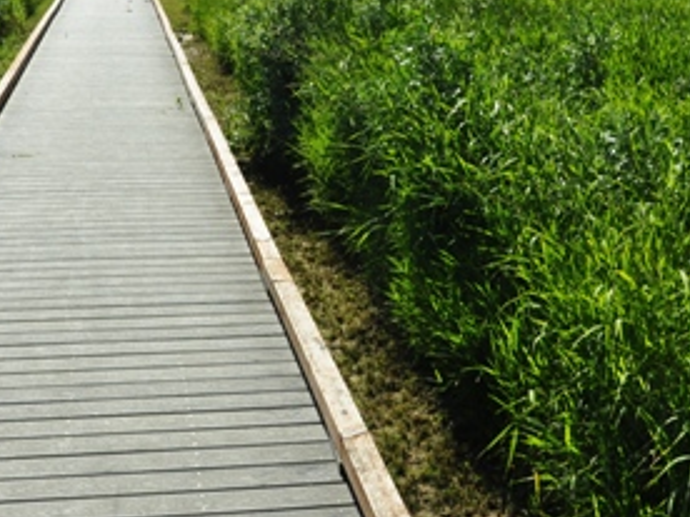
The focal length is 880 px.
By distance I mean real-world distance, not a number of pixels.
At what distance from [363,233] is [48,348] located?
2263 mm

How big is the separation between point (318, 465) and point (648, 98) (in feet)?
12.7

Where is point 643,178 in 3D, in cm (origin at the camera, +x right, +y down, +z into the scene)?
(168, -46, 500)

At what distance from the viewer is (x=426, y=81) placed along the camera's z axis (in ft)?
20.7

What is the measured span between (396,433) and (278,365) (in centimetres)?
72

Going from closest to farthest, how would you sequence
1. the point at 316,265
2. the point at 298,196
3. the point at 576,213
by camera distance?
the point at 576,213 < the point at 316,265 < the point at 298,196

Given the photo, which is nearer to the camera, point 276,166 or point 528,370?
point 528,370

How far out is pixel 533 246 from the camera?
4485 mm

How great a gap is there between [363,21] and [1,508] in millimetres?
6028

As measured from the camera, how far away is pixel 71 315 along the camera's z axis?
5.28 m

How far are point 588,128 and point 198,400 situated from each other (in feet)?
9.72

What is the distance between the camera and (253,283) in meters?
5.86

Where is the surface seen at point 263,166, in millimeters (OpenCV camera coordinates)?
(-849, -971, 9113)

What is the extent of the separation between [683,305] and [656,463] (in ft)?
2.15

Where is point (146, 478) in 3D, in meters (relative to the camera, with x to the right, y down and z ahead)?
(-0.86, 0.94, 3.86)

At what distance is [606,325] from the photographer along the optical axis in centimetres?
357

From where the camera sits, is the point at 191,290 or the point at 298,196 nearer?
the point at 191,290

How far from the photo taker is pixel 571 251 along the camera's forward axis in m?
4.25

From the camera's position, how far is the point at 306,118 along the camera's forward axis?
8311 mm

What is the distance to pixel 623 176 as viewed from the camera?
498 cm

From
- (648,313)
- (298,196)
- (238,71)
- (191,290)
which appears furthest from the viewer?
(238,71)

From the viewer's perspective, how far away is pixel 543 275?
4.23 meters

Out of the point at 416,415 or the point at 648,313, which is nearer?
the point at 648,313
